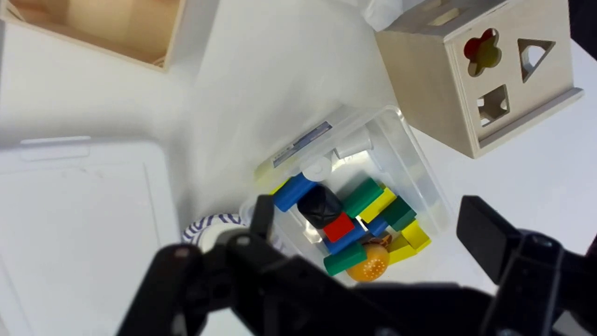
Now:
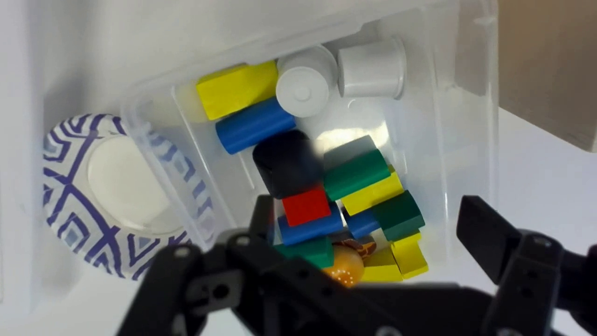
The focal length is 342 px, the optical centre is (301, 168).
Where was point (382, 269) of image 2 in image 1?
[401, 251]
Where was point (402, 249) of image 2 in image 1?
[409, 233]
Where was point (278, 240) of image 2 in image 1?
[326, 253]
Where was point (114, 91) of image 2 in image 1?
[208, 198]
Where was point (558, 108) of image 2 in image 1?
[453, 138]
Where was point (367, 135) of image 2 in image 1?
[361, 169]
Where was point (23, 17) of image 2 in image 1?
[168, 182]
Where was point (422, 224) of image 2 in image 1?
[415, 213]
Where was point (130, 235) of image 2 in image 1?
hidden
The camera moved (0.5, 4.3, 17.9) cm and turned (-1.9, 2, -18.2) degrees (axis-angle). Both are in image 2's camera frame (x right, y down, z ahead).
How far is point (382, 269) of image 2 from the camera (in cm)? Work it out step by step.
Same point in image 1: (401, 251)
Lens distortion: small
Corrected for the turn = (401, 251) rotated by (1.9, -2, 18.2) degrees = (359, 263)
Shift in x = 359 - 382 = -23 px
Pixels from centre = 359 - 301 = 58 px
Depth = (focal length * move right - pixels from centre * move ahead) / shift = (342 * 0.5 - 58 * 17.9) / (-23) = (171 - 1038.2) / (-23) = -867.2 / (-23) = 37.7 cm
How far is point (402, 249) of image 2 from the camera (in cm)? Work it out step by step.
Same point in image 1: (409, 233)
Lens distortion: small
Corrected for the turn = (409, 233) rotated by (1.9, -2, 18.2) degrees = (372, 249)
Shift in x = 372 - 402 = -30 px
Pixels from centre = 372 - 301 = 71 px
Depth = (focal length * move right - pixels from centre * move ahead) / shift = (342 * 0.5 - 71 * 17.9) / (-30) = (171 - 1270.9) / (-30) = -1099.9 / (-30) = 36.7 cm
